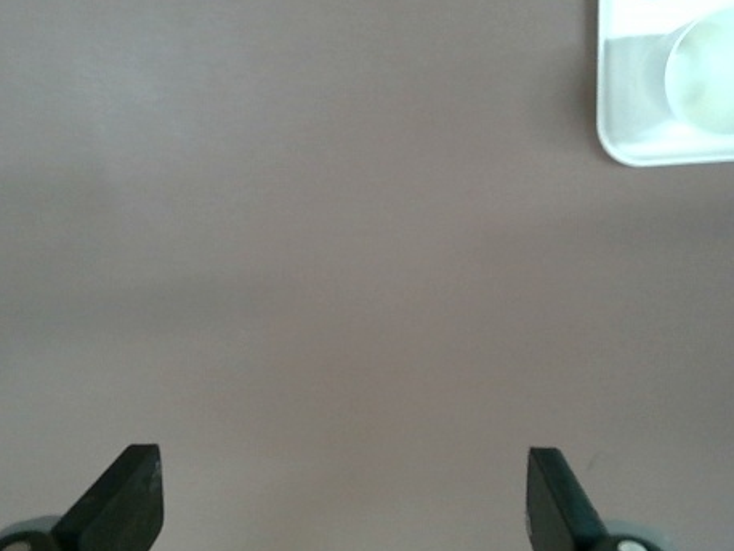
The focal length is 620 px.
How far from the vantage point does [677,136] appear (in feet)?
1.434

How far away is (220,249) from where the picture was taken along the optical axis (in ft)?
1.648

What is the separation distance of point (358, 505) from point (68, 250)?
13.09 inches

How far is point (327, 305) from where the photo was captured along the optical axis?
0.509 metres

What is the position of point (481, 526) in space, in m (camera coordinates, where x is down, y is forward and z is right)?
(0.224, 0.562, 0.103)

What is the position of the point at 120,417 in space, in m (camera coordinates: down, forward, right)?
(0.125, 0.560, -0.217)

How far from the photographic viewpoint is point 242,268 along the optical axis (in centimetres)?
50.6

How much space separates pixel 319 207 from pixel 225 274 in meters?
0.097

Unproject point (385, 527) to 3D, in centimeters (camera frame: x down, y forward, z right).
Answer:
(22.8, 57.1, 1.7)

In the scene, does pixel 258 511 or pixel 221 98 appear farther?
pixel 258 511

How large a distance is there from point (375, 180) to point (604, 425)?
0.920 feet

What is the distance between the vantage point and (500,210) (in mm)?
472

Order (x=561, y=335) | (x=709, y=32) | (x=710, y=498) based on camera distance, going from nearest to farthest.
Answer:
(x=709, y=32), (x=561, y=335), (x=710, y=498)

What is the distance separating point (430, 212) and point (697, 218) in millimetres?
203

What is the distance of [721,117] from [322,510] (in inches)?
17.91

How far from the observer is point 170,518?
0.590 m

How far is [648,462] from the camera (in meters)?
0.527

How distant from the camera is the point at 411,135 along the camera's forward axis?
1.511 feet

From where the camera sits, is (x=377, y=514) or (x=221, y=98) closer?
(x=221, y=98)

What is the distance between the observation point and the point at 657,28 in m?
0.418

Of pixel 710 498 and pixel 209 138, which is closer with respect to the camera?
pixel 209 138

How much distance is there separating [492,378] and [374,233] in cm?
15.7

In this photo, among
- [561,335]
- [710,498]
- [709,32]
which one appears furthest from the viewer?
[710,498]
